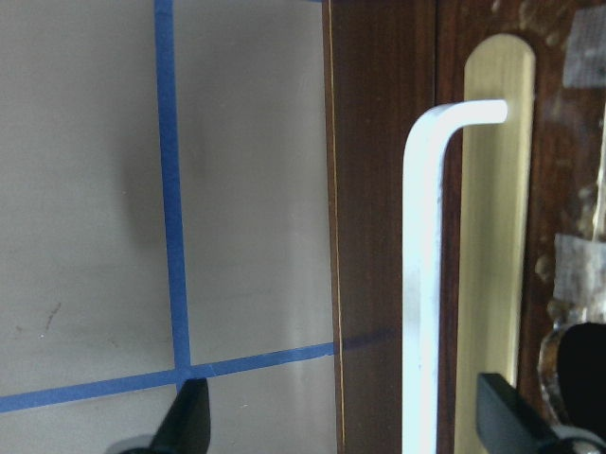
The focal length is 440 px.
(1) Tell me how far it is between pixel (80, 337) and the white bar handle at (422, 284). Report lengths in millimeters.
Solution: 213 millimeters.
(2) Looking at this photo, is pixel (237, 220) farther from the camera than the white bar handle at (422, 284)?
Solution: Yes.
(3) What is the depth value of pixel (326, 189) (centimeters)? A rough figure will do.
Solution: 30 centimeters.
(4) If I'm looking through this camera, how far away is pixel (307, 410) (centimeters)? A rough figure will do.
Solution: 33 centimeters.
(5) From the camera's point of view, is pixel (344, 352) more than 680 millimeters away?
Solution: No.
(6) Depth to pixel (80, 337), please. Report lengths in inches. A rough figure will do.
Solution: 10 inches.
